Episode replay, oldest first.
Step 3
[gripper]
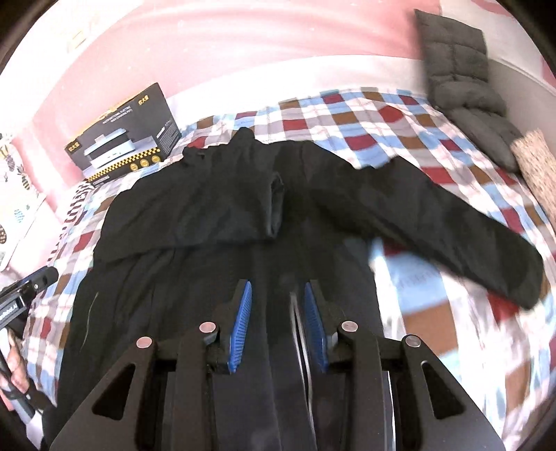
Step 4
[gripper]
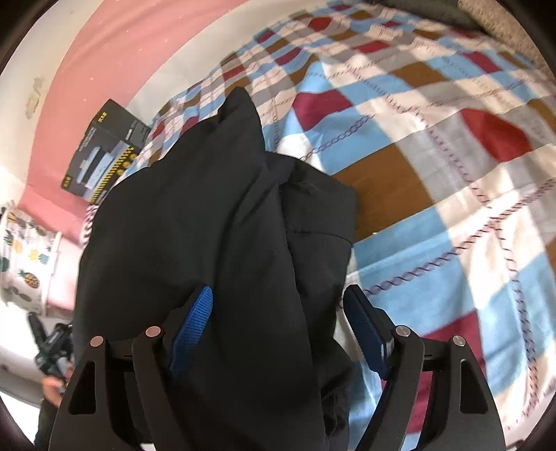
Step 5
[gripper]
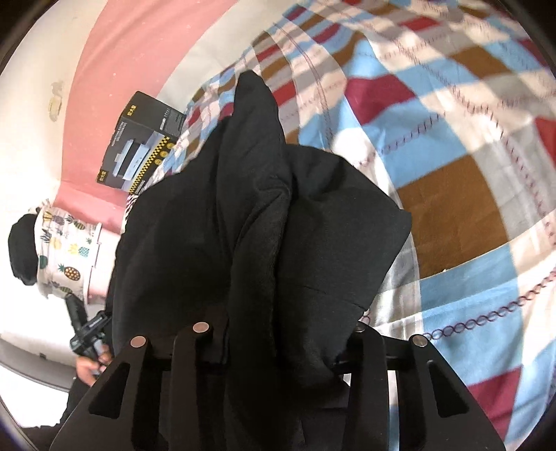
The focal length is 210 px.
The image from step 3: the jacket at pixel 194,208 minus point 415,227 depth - 3.0 in
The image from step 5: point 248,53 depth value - 19.0 in
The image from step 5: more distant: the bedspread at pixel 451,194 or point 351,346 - The bedspread at pixel 451,194
